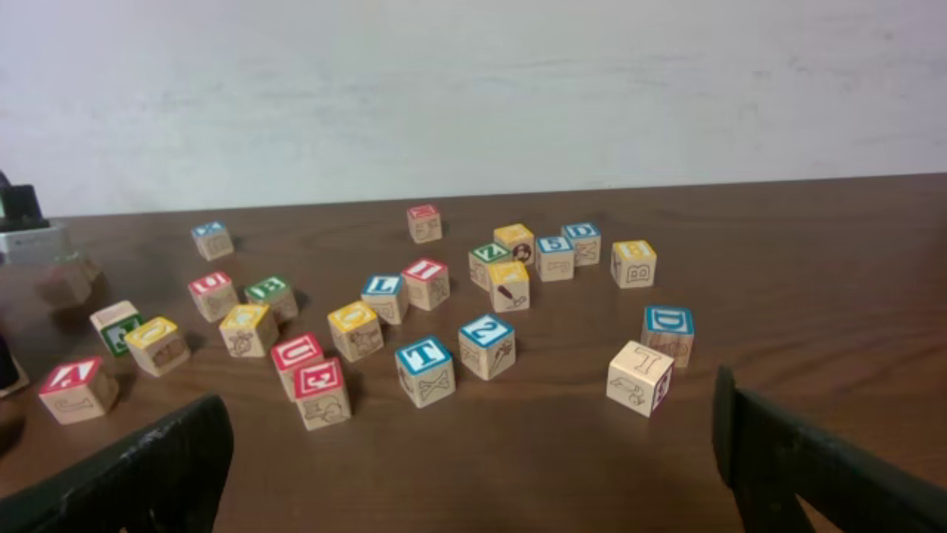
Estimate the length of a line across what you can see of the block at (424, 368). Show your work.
Physical size ~ 4.0 cm
Edges: (414, 344), (438, 398)
Size in pixels = sqrt((438 - 414)**2 + (398 - 344)**2) = 59 px
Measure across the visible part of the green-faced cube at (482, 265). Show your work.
Physical size ~ 4.1 cm
Edges: (472, 280), (498, 245)
Size in pixels = sqrt((498 - 472)**2 + (280 - 245)**2) = 44 px
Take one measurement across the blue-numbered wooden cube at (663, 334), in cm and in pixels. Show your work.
Physical size ~ 3.2 cm
Edges: (643, 332), (693, 339)
Size in pixels = sqrt((693 - 643)**2 + (339 - 332)**2) = 50 px
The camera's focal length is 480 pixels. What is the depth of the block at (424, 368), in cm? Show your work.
Depth = focal length * physical size / size in pixels = 480 * 4.0 / 59 = 32.5 cm
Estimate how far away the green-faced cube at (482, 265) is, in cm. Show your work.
Depth = focal length * physical size / size in pixels = 480 * 4.1 / 44 = 44.7 cm
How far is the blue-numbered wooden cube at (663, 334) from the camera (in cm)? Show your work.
Depth = focal length * physical size / size in pixels = 480 * 3.2 / 50 = 30.7 cm
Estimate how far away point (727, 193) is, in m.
0.579
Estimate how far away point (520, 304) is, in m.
0.405
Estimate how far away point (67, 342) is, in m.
0.415
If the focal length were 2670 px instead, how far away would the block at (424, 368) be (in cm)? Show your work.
Depth = focal length * physical size / size in pixels = 2670 * 4.0 / 59 = 181.0 cm
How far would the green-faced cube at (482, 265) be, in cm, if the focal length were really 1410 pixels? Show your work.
Depth = focal length * physical size / size in pixels = 1410 * 4.1 / 44 = 131.4 cm
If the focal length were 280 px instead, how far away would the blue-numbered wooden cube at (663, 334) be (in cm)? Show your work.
Depth = focal length * physical size / size in pixels = 280 * 3.2 / 50 = 17.9 cm
